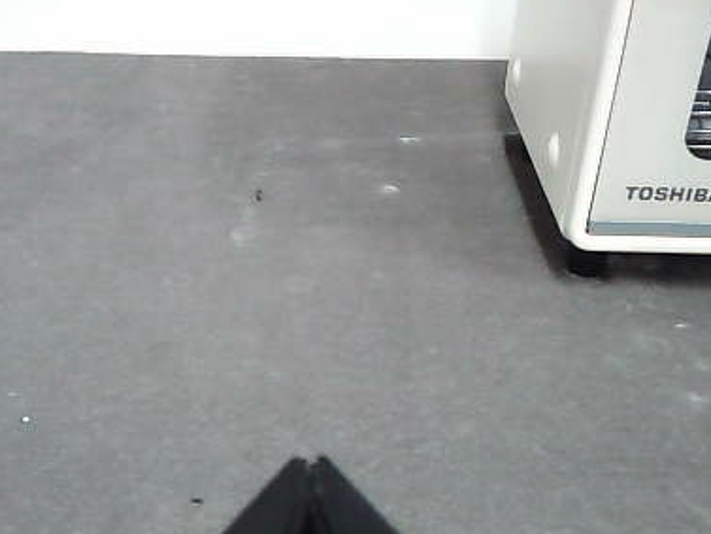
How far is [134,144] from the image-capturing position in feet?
1.794

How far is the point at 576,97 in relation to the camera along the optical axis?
390 mm

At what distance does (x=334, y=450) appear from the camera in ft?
1.007

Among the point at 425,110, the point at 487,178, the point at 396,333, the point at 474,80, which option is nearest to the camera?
the point at 396,333

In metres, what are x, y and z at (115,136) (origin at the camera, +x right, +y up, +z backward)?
(-0.157, 0.085, -0.559)

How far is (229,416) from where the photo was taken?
32.0 cm

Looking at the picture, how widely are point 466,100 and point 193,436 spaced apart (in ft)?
1.302

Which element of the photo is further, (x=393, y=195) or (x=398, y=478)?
(x=393, y=195)

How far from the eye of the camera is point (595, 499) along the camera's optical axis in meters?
0.292

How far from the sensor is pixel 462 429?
0.320 meters

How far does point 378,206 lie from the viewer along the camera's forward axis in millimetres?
481

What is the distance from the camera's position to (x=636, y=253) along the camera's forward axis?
1.449 ft

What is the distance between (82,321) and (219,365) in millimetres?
70

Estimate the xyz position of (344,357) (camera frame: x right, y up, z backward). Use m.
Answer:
(-0.005, -0.038, -0.356)

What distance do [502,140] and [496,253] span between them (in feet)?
0.505

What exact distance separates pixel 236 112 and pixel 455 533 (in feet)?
1.307

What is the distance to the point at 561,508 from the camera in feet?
0.941

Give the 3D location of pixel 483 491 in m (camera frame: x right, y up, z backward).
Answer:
(0.044, -0.077, -0.292)

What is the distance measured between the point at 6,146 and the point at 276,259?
0.740 ft

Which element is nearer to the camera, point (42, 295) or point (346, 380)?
point (346, 380)

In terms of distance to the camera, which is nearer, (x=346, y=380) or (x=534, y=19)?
(x=346, y=380)

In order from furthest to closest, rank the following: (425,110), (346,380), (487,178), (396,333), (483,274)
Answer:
(425,110), (487,178), (483,274), (396,333), (346,380)

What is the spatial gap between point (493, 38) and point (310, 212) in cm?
31.8
